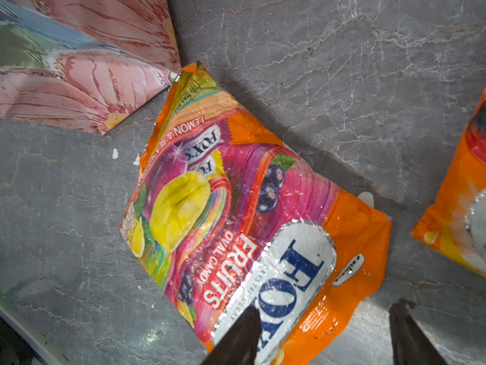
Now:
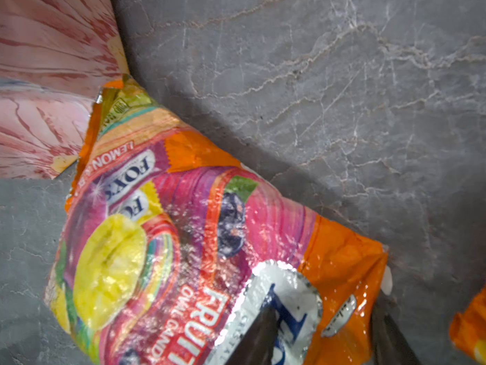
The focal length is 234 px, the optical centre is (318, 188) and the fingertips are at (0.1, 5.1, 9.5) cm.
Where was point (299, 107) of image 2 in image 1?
[311, 76]
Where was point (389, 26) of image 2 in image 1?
[380, 17]
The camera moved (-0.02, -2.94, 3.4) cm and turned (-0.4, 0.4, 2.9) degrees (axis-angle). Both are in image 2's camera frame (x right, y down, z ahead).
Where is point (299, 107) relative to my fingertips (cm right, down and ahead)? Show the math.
In image 1: (311, 76)
Lens distortion: small, but non-square pixels can throw off triangulation
Estimated depth ~ 10.6 cm
Right of the camera ~ -0.9 cm
Down from the camera ~ -3.4 cm
Offset = (right, down, depth) - fingertips = (-0.9, -3.4, 10.6) - (0.1, 5.1, 9.5) = (-1.0, -8.5, 1.1) cm
If I closed now, would that point be between the fingertips? no
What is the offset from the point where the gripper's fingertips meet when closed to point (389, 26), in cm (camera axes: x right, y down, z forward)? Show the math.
In image 1: (380, 17)
Lens distortion: small
Corrected for the turn = (380, 17) rotated by (0.4, -0.4, -2.9) degrees = (370, 12)
Parallax in x = 370 - 389 = -19 px
Pixels from centre = 370 - 318 = 52 px
Depth = (focal length * move right - pixels from centre * move ahead) / parallax = (234 * (-0.02) - 52 * 3.4) / (-19) = (-4.68 - 176.8) / (-19) = -181.48 / (-19) = 9.6 cm
Right of the camera ~ 2.9 cm
Down from the camera ~ -6.1 cm
Offset = (right, down, depth) - fingertips = (2.9, -6.1, 9.6) - (0.1, 5.1, 9.5) = (2.8, -11.2, 0.1) cm
If I closed now, would that point be between the fingertips? no
